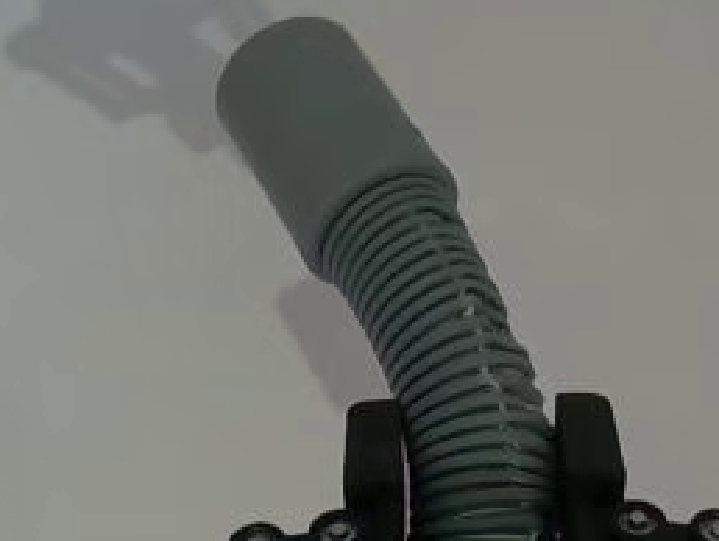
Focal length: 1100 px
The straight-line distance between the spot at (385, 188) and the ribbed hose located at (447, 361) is 2.9 cm.
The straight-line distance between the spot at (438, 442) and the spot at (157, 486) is 12.3 cm.
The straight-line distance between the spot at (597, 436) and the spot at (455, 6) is 31.3 cm.
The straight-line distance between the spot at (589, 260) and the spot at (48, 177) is 17.2 cm.
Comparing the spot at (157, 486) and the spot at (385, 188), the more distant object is the spot at (157, 486).
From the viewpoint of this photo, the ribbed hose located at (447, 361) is 16.9 cm away.
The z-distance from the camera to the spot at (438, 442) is 16.5 cm.
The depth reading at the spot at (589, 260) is 36.2 cm.
